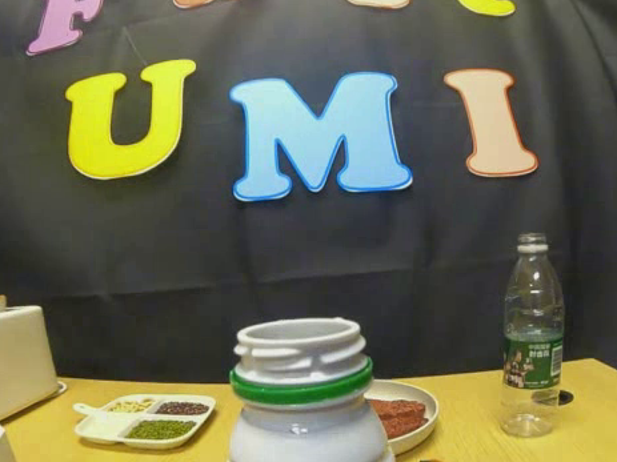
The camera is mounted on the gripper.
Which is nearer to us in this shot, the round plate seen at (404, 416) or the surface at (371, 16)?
The round plate seen at (404, 416).
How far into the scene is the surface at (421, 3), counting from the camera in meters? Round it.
Approx. 0.88 m.
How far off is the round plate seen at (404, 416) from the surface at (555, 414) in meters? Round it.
Approx. 0.16 m.
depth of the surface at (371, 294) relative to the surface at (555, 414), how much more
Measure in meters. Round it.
Approx. 0.41 m.
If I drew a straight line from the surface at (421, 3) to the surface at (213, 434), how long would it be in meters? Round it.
Approx. 1.06 m.
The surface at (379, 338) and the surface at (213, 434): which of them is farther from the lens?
The surface at (379, 338).
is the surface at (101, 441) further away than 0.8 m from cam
No.
